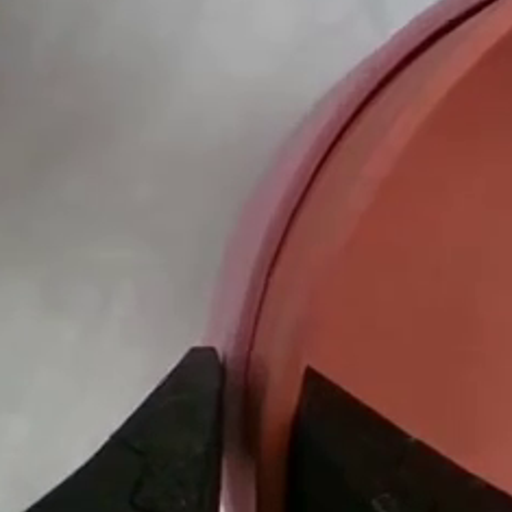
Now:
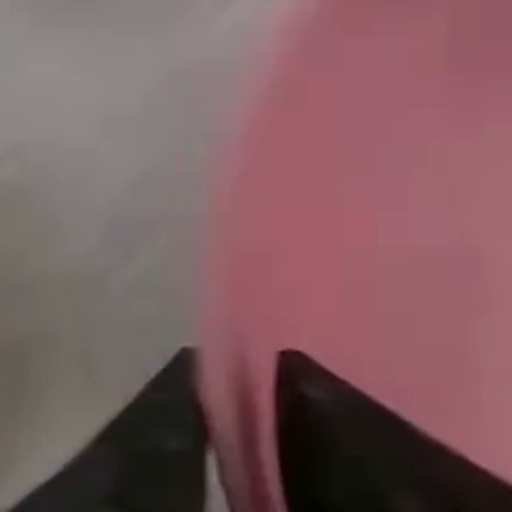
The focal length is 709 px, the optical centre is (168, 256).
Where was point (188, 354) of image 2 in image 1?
on the gripper
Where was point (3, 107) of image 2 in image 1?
out of view
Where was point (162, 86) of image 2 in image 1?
out of view
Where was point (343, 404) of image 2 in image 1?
on the gripper
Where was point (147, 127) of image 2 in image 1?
out of view
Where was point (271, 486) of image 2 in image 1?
on the gripper
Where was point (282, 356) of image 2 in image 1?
on the gripper
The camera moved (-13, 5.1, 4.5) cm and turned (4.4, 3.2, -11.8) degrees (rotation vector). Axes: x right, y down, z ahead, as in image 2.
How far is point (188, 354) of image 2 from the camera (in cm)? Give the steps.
Same point in image 1: it moves with the camera, so can't triangulate
Estimated depth ≈ 10.3 cm
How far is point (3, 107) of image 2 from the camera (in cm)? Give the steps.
Same point in image 1: out of view, so can't triangulate
Estimated depth ≈ 16.1 cm
